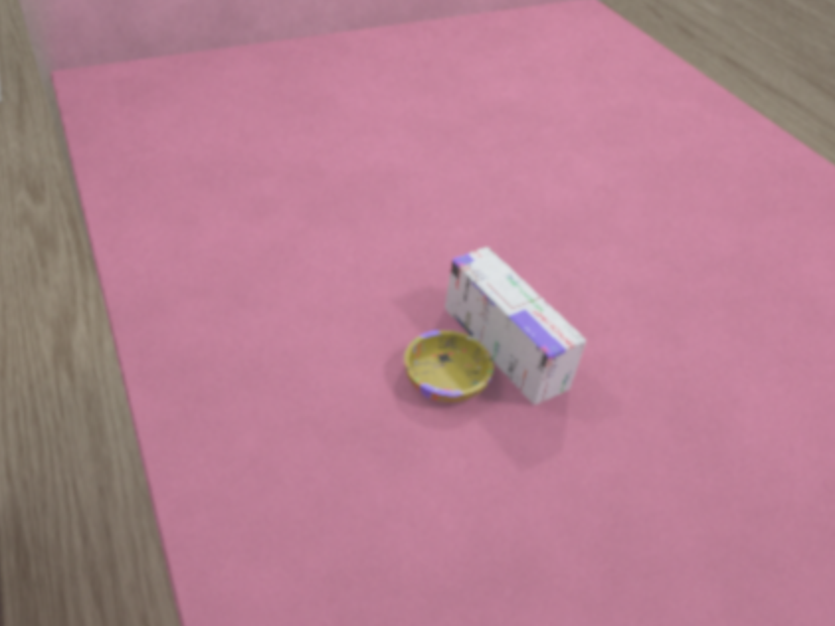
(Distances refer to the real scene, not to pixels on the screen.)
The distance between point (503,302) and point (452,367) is 5.6 centimeters.
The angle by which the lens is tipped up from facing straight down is 48°.
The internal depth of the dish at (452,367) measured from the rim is 1.1 centimeters.
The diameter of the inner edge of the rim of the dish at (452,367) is 5.2 centimeters.
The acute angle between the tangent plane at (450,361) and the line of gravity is 90°.
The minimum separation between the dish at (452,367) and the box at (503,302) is 0.7 centimeters.
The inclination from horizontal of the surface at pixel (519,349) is 90°.
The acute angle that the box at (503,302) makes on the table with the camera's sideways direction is 58°.
